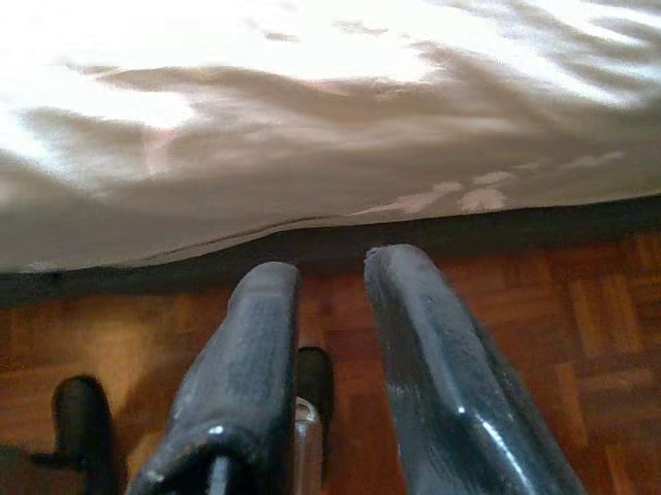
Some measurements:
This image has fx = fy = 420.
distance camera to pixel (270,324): 3 inches
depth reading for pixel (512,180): 12 inches
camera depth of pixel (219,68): 8 inches
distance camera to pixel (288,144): 9 inches
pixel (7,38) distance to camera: 9 inches
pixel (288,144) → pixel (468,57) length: 4 inches
